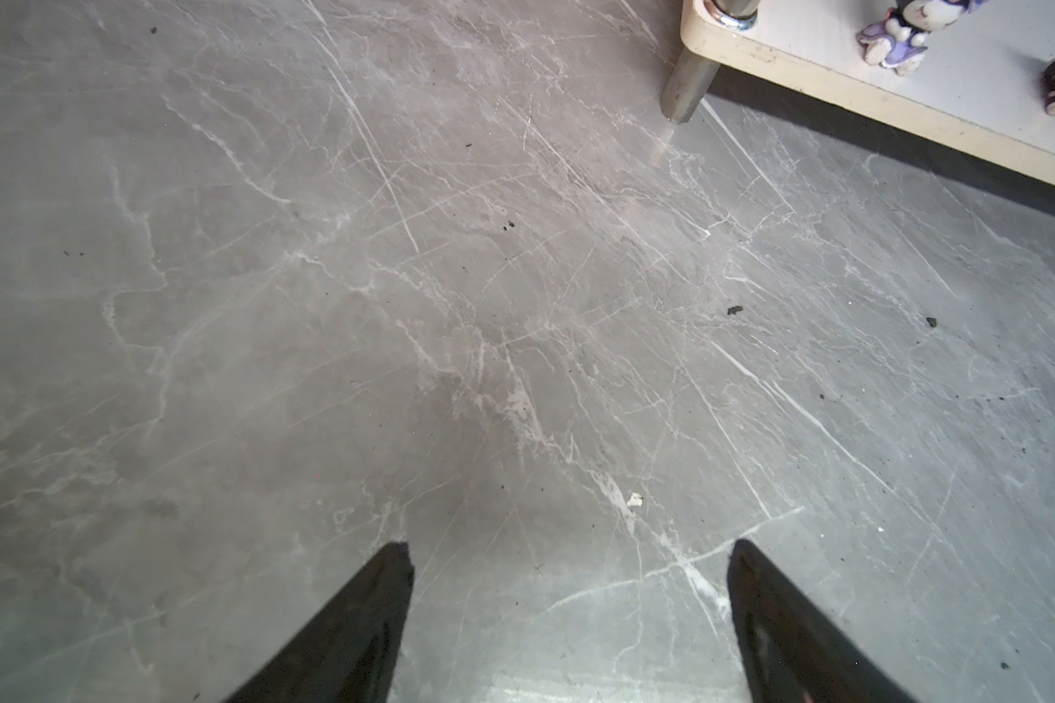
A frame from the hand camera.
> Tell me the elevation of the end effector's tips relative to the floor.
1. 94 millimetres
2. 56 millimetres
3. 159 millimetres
1
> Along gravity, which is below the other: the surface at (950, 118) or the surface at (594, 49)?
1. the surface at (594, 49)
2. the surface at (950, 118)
1
